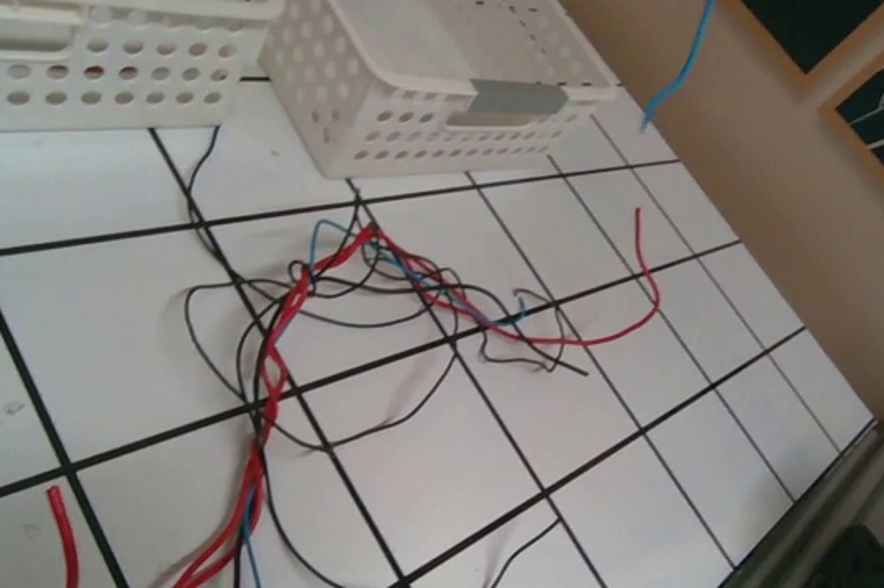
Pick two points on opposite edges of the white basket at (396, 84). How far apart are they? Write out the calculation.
True size: about 22.4 cm
Edges: (276, 86), (614, 86)
Apparent size = 614 - 276 = 338 px
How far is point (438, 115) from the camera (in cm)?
36.2
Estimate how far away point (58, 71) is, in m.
0.275
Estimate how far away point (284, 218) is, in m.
0.350
